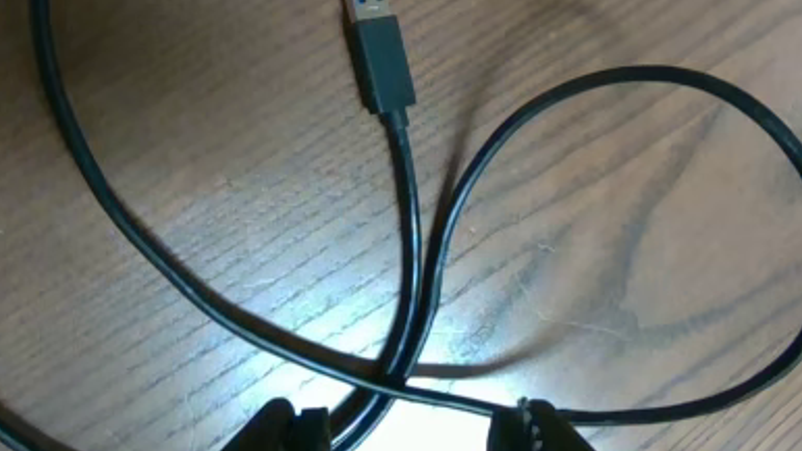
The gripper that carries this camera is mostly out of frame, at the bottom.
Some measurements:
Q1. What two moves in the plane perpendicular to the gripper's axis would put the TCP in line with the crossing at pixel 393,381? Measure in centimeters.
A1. 0.5 cm to the left and 7.0 cm down.

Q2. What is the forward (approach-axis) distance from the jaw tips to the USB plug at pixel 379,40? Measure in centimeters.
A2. About 12.7 cm.

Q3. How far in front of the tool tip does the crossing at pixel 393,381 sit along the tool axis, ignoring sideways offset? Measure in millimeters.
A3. About 93 mm.

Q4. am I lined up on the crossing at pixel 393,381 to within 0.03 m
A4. No.

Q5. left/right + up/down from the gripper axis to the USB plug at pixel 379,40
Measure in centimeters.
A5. 0.9 cm to the left and 2.7 cm up.

